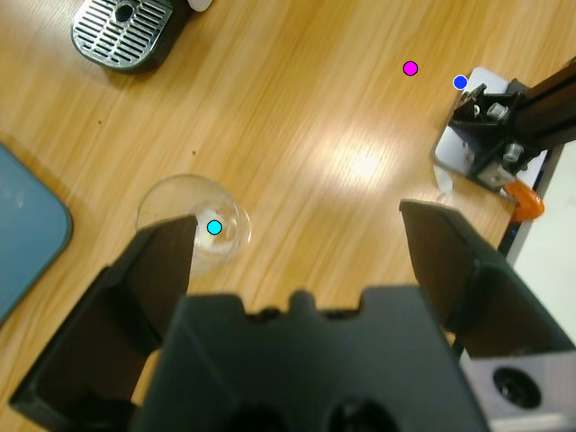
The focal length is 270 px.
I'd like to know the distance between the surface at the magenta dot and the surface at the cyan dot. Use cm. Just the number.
26.4
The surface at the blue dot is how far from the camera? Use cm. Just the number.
28.3
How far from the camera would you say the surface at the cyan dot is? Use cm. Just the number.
27.1
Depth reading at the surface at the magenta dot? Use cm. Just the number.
28.0
